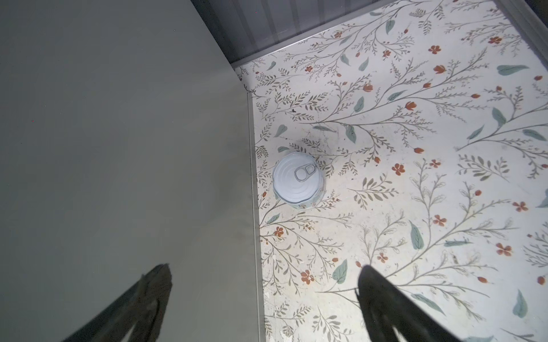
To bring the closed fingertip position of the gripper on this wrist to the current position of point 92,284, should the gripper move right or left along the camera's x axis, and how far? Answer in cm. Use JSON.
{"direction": "left", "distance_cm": 9.6}

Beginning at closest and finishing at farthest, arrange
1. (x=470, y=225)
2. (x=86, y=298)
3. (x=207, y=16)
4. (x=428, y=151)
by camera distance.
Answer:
(x=86, y=298), (x=470, y=225), (x=428, y=151), (x=207, y=16)

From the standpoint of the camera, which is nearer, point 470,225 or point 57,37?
point 57,37

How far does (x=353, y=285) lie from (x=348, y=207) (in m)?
0.102

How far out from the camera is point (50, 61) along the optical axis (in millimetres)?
107

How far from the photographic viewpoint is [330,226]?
304 millimetres

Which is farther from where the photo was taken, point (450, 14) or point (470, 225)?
point (450, 14)

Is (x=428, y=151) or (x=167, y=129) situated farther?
(x=428, y=151)

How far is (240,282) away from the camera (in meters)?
0.260

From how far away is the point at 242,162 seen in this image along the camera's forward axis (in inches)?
13.22

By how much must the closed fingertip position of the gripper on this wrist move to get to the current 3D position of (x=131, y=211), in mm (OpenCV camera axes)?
(-94, -21, 43)

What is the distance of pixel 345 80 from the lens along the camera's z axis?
0.373 metres

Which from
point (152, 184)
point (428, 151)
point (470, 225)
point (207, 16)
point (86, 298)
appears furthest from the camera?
point (207, 16)

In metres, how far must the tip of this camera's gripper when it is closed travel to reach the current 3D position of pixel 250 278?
0.221

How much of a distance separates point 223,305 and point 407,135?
1.138 feet

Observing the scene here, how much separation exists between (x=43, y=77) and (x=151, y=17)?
0.415 ft

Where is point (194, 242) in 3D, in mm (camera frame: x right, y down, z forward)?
(-70, 72, 195)

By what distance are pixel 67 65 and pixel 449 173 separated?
41.3 centimetres

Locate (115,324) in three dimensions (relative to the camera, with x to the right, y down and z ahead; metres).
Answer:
(-0.048, 0.048, 0.061)

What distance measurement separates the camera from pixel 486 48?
0.301 metres

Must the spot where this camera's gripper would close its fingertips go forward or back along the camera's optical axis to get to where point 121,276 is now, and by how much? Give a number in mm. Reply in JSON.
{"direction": "forward", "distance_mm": 30}

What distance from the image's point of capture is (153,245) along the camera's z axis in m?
0.151

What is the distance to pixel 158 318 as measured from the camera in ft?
0.277

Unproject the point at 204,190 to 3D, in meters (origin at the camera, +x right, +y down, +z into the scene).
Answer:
(-0.070, 0.026, 0.225)

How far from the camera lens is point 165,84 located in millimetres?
192

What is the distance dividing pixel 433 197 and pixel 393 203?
5.0cm

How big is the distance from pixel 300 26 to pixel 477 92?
36.2 centimetres
